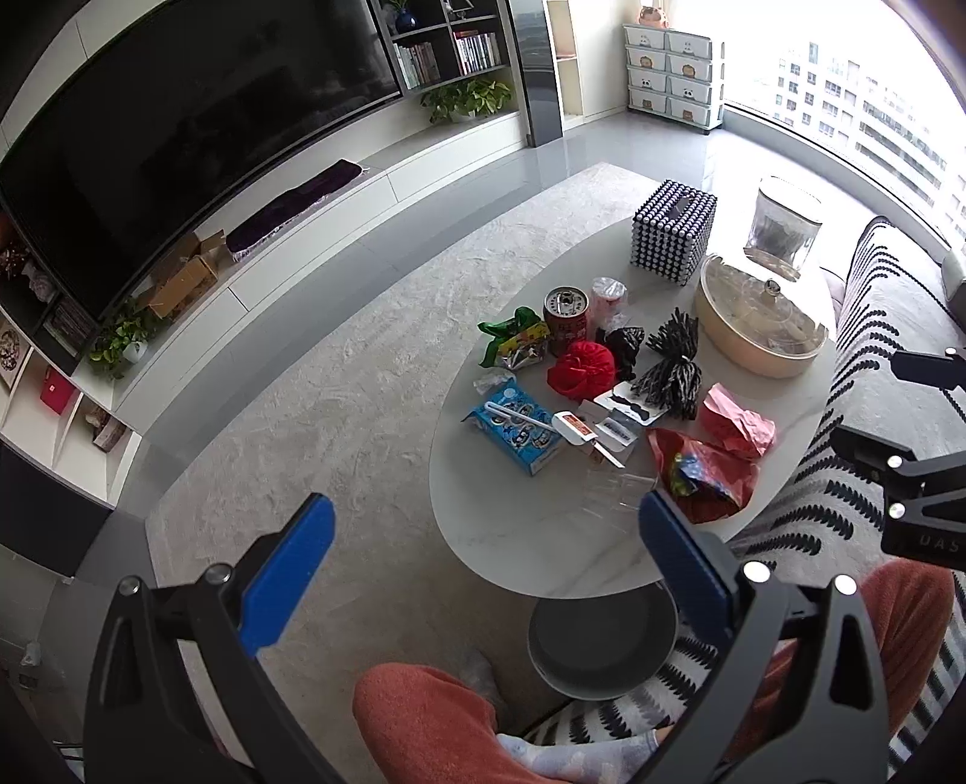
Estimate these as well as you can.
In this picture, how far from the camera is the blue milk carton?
approx. 44.4 cm

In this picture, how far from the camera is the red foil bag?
approx. 32.5 cm

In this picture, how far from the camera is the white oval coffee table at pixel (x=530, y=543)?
approx. 40.4 cm

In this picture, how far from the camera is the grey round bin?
approx. 57.9 cm

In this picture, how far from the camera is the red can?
approx. 46.2 cm

